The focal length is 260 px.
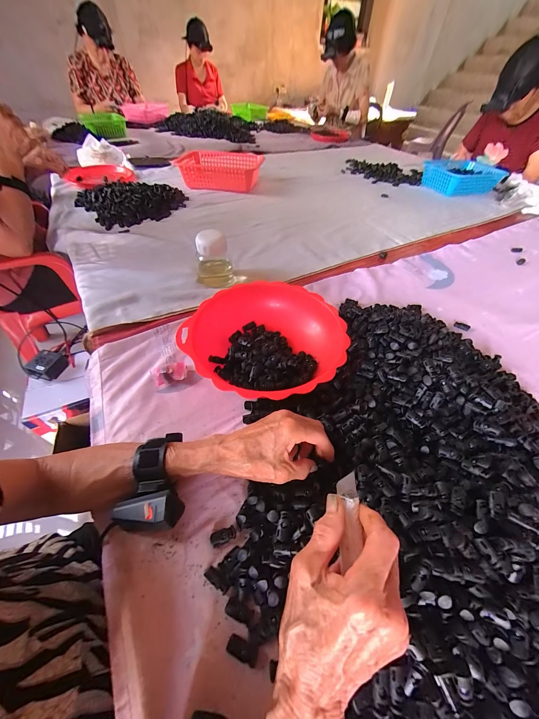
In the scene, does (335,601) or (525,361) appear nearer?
(335,601)

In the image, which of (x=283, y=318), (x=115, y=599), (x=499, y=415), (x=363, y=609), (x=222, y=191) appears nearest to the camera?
(x=363, y=609)

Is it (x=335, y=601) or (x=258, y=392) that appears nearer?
(x=335, y=601)

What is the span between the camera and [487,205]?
3.289 ft

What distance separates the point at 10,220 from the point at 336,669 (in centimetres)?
94.6

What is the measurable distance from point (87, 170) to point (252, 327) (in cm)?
108.3

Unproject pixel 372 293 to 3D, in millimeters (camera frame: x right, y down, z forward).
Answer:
(234, -149, 593)

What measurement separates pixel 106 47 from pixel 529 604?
2.511 meters

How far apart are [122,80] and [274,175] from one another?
55.90 inches

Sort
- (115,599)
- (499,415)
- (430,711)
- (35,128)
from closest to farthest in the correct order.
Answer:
(430,711) < (115,599) < (499,415) < (35,128)

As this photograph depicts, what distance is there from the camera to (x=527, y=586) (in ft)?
0.763

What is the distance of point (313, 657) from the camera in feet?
0.550

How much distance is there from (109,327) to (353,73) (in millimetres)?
2116

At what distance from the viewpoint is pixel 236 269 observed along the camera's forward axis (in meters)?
0.634

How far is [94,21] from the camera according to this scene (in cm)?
133.6

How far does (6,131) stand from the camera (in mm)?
591

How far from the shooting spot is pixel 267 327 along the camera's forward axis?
0.489 meters

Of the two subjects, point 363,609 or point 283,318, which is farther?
point 283,318

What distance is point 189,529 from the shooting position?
293 millimetres

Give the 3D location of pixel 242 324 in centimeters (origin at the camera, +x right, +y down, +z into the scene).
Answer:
(-5.1, -6.5, 48.5)

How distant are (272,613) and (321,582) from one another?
98 millimetres

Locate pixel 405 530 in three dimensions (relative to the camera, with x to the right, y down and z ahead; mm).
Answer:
(131, 165, 252)

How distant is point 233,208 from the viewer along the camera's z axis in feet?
2.770
